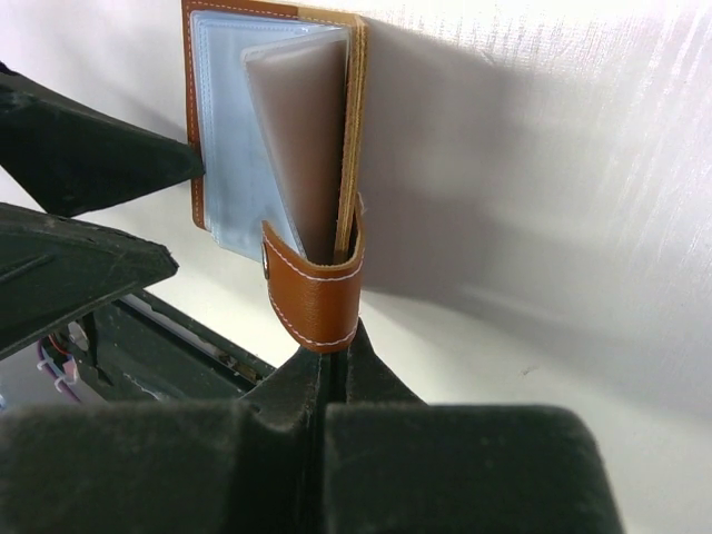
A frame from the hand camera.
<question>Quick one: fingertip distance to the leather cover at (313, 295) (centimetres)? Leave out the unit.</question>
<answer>5.6</answer>
